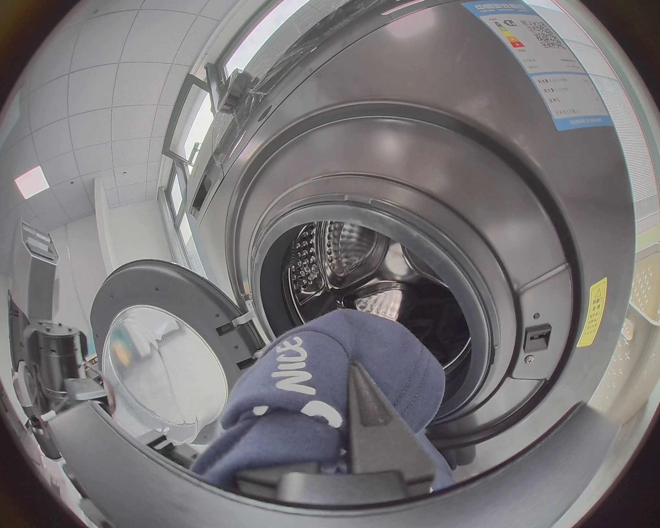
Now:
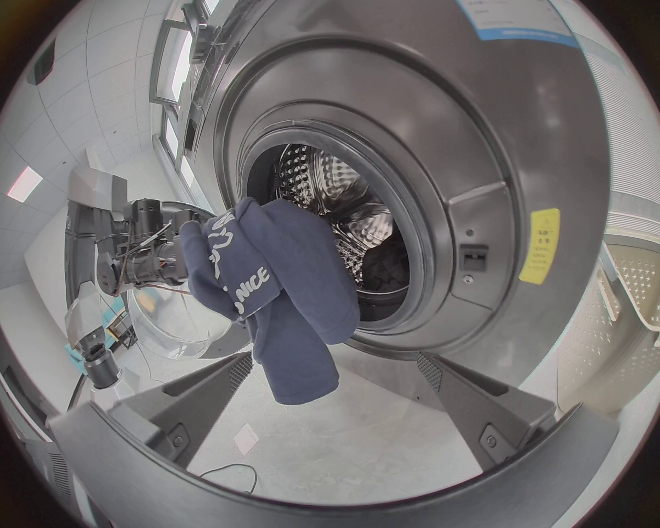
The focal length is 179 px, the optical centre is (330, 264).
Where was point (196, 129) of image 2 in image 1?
[209, 188]
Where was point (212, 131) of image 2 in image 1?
[230, 193]
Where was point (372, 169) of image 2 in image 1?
[442, 258]
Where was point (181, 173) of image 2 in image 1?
[179, 230]
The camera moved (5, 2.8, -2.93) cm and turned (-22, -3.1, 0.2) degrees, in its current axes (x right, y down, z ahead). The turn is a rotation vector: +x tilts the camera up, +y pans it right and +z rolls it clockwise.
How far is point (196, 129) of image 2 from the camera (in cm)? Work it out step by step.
Match in image 1: (209, 188)
Lens distortion: too large to triangulate
Depth ≈ 22.7 cm
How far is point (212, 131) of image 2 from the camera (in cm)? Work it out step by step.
Match in image 1: (230, 193)
Lens distortion: too large to triangulate
Depth ≈ 20.8 cm
